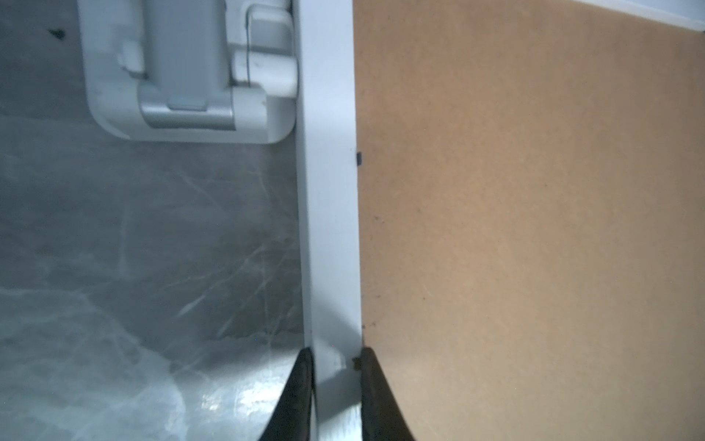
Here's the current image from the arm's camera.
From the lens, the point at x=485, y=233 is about 120 mm away.
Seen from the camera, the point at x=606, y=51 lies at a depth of 131 mm.
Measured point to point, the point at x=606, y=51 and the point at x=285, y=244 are 192 mm apart.
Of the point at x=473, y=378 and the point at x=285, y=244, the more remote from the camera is the point at x=473, y=378.
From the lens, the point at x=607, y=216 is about 138 mm away.
